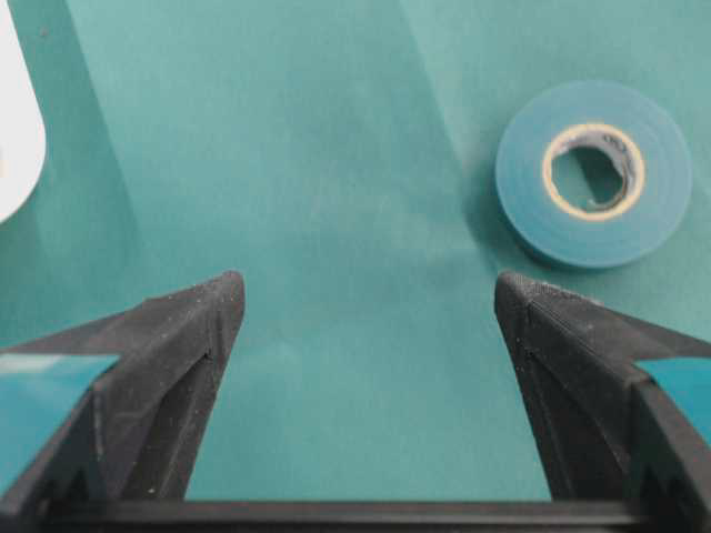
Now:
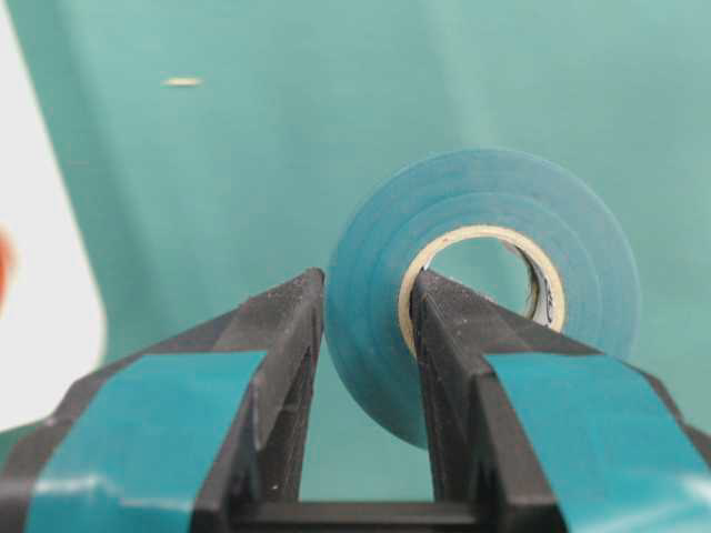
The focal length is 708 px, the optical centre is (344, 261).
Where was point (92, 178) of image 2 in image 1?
[47, 45]
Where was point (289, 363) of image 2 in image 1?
on the gripper
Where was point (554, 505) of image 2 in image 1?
on the gripper
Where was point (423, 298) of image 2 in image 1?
on the gripper
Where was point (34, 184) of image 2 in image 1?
out of view
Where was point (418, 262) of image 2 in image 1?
moved
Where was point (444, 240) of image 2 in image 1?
moved
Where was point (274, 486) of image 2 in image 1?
on the gripper
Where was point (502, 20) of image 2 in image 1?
out of view
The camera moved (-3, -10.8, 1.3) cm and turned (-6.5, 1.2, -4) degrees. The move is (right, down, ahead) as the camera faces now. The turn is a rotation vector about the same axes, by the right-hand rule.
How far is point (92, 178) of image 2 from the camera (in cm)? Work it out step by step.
In image 1: (47, 45)
Lens distortion: small
Corrected for the turn = (47, 45) rotated by (6.5, -1.2, 4) degrees = (35, -71)
Shift in y = -71 - 178 = -249 px
Pixels from centre = -71 - 261 = -332 px
Depth = (focal length × move down - pixels from centre × move ahead) / shift = (708 × (-10.8) - (-332) × 1.3) / (-249) = (-7646.4 - (-431.6)) / (-249) = -7214.8 / (-249) = 29.0 cm
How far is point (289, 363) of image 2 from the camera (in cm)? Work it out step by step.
In image 1: it moves with the camera, so can't triangulate
Depth by eye ≈ 11.3 cm
